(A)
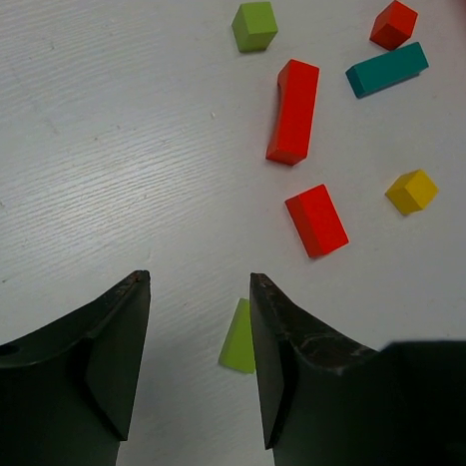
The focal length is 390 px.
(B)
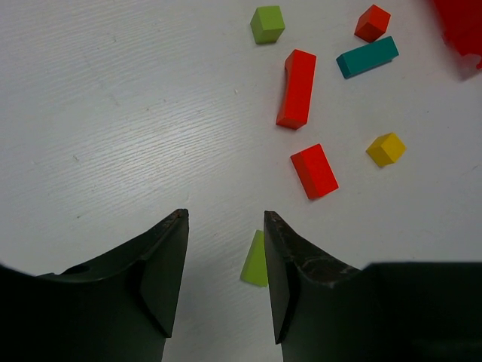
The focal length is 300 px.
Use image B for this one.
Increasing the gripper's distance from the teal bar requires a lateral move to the left.
